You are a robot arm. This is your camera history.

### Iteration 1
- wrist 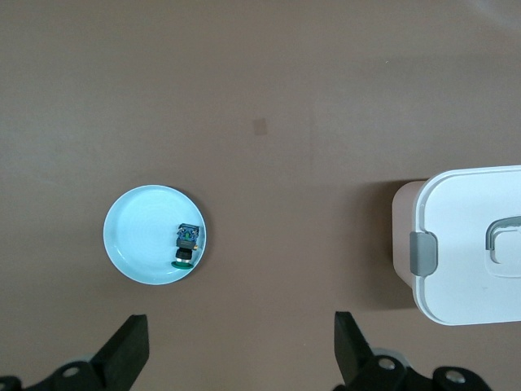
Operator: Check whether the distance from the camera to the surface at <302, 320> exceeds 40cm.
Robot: Yes
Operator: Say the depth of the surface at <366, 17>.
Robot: 57.1cm
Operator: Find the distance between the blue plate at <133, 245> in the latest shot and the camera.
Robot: 58.6cm

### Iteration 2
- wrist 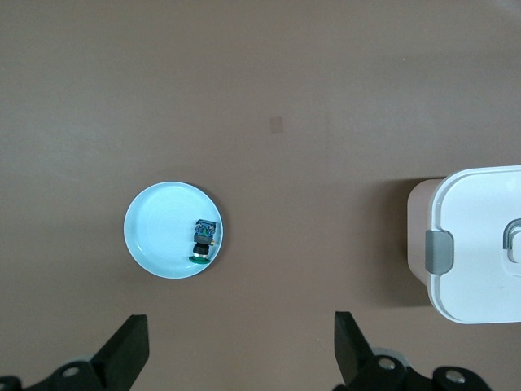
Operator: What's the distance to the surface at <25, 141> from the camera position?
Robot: 58.7cm
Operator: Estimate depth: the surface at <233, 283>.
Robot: 61.9cm

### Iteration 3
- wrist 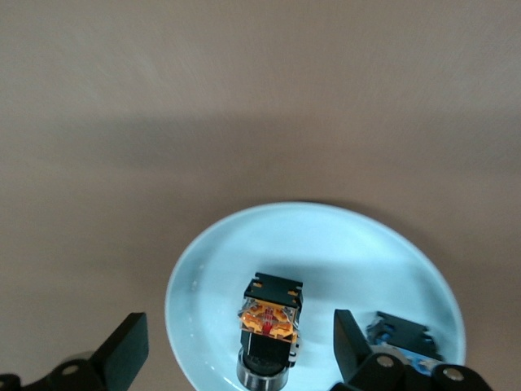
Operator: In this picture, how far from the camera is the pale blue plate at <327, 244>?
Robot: 19.3cm
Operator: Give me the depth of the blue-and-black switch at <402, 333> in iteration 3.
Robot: 18.4cm
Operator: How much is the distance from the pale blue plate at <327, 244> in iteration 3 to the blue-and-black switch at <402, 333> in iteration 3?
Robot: 6.7cm
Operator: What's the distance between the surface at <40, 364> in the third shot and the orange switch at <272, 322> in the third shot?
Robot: 25.2cm
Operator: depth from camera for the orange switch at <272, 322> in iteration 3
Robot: 18.4cm
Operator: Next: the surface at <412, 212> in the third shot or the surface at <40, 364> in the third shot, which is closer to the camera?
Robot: The surface at <412, 212> in the third shot
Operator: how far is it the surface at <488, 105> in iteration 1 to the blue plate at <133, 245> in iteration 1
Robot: 72.1cm
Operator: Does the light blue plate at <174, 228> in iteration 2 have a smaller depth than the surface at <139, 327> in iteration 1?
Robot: No
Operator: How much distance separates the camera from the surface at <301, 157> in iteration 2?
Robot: 59.5cm
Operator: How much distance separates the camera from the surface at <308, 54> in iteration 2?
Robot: 57.6cm
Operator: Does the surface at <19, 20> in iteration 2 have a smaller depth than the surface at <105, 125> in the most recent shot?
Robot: No
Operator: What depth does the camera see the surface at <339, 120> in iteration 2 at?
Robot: 58.9cm
